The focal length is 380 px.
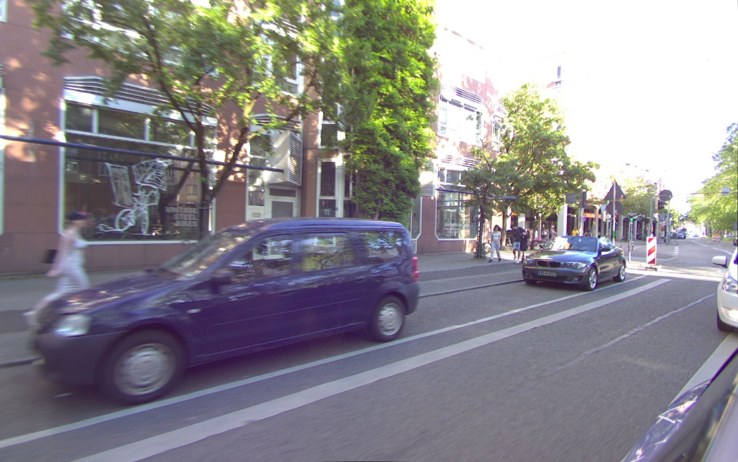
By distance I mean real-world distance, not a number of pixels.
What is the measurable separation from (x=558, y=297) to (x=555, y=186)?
1598cm

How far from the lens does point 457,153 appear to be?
20359 millimetres

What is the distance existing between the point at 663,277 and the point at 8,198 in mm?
18278

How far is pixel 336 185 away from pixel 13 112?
8872 mm

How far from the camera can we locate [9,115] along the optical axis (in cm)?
926

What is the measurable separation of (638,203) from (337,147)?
49.6 meters

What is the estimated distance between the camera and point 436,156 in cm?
1558

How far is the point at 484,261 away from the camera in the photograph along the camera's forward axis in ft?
52.5

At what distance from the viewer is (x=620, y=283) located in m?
10.5

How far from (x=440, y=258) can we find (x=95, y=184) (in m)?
12.8

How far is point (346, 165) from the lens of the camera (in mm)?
13606

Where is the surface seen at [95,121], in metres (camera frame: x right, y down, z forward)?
(-7.29, -2.75, 10.37)

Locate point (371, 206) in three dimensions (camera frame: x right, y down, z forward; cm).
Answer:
(29, -74, 1444)

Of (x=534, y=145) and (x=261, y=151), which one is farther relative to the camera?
(x=534, y=145)

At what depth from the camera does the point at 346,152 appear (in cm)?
1368

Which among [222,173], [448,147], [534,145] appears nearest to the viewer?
[222,173]

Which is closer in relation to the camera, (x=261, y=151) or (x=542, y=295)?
(x=542, y=295)

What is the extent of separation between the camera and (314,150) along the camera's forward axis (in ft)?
45.3

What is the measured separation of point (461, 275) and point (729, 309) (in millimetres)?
6029

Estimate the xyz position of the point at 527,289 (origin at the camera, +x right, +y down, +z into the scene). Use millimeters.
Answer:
(4017, 1483, 9391)

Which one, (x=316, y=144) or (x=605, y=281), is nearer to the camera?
(x=605, y=281)

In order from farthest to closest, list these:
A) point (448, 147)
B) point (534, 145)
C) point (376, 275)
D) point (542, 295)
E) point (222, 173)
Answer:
point (534, 145) → point (448, 147) → point (222, 173) → point (542, 295) → point (376, 275)

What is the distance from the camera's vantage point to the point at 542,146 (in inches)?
865
